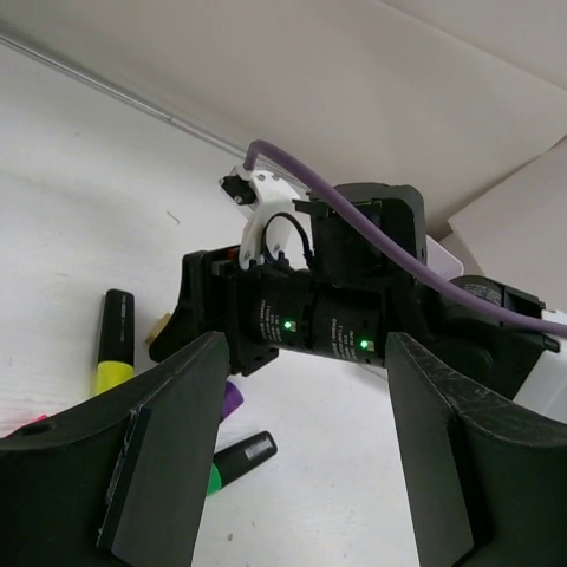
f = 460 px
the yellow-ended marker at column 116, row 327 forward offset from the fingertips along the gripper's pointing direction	13cm
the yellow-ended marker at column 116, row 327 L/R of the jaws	left
